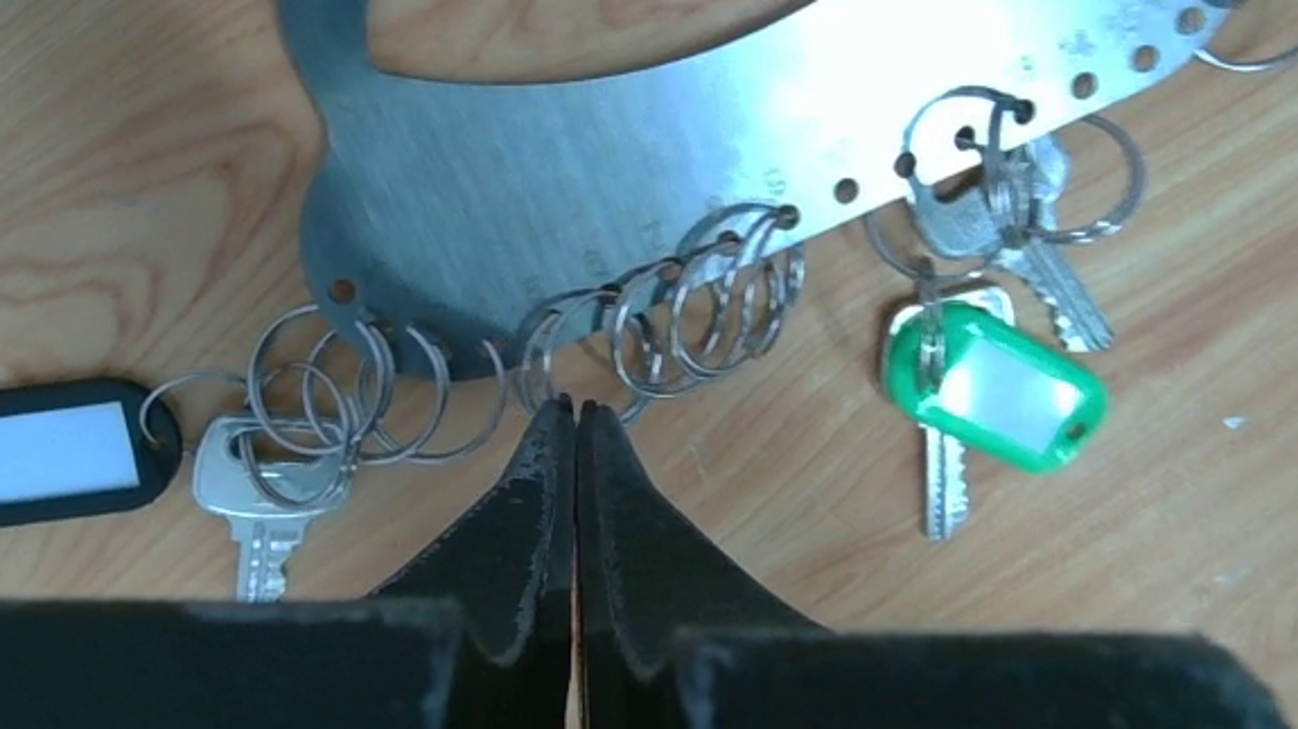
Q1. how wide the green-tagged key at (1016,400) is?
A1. 2 centimeters

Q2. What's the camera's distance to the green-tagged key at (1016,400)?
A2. 17 centimeters

